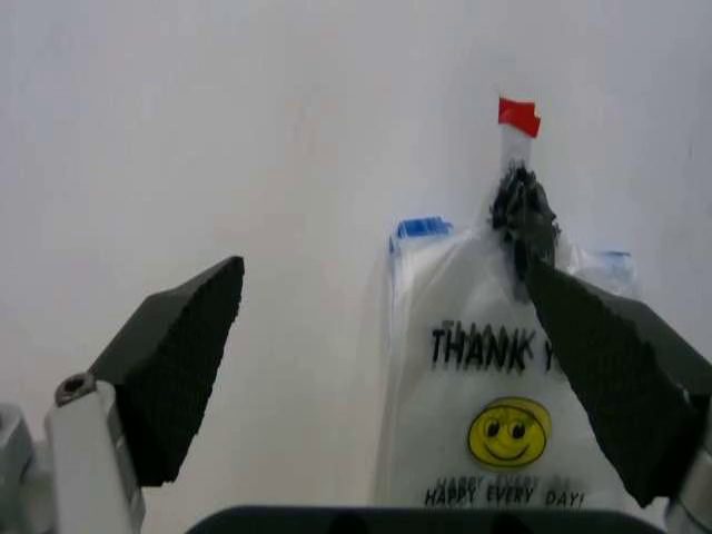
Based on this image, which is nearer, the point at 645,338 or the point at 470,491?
the point at 645,338

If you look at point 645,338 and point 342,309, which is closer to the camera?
point 645,338

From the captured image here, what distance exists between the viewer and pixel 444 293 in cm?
41.7

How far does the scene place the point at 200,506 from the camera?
0.447 metres

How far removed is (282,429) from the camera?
1.486 feet

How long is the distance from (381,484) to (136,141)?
40.4 cm

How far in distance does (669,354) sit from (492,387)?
1.310ft

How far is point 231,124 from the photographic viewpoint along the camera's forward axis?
416 mm

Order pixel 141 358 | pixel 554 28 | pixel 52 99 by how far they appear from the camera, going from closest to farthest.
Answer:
1. pixel 141 358
2. pixel 52 99
3. pixel 554 28

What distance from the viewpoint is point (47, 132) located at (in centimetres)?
39.0

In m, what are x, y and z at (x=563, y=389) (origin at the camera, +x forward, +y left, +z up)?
(0.465, -0.271, -0.117)

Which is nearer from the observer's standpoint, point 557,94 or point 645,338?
point 645,338

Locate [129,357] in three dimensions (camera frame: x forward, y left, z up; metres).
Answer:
(0.078, 0.049, -0.014)

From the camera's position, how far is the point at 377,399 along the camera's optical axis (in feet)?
1.529

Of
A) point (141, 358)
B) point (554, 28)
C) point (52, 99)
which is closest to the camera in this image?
point (141, 358)

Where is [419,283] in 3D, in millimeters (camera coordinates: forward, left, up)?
(403, -73, -11)

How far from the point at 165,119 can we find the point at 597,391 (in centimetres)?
44.6

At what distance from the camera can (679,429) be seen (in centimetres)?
7.0

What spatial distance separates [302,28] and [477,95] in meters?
0.225

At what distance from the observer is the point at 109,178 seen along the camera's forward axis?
1.320 feet

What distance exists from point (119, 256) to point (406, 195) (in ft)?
1.126

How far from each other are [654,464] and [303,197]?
0.393 m

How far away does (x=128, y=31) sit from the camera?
1.291ft
